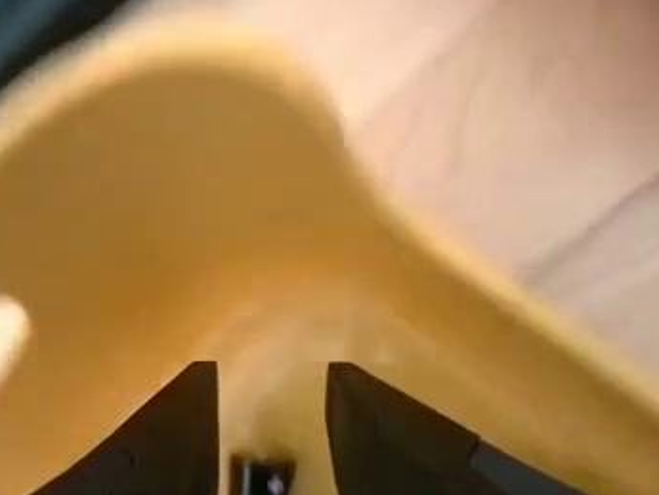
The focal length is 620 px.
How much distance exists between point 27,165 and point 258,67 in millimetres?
31

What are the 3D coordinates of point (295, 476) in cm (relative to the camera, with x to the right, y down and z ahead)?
(-0.7, 4.7, 12.6)

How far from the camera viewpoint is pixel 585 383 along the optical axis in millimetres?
124

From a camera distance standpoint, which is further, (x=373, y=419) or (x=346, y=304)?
(x=346, y=304)

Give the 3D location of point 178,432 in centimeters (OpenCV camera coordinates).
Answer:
(-1.9, 2.3, 7.3)

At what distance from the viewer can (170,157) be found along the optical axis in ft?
0.27

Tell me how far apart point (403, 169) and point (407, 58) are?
0.03 metres

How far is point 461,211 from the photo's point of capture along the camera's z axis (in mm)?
136

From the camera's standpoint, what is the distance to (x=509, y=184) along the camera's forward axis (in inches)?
5.31

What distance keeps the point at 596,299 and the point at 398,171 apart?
0.152 feet

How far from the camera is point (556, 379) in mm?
124

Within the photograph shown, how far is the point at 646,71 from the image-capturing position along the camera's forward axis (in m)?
0.13

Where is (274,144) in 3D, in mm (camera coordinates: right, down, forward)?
(-8, -14, 85)

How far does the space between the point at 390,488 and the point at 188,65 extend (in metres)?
0.06

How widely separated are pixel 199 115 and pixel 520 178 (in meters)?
0.08

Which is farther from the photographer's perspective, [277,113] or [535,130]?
[535,130]

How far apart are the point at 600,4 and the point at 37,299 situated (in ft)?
0.40

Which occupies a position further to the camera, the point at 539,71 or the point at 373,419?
the point at 539,71

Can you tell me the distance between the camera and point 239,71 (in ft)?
0.23

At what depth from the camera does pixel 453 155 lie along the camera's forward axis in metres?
0.14

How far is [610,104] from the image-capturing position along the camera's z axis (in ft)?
0.44
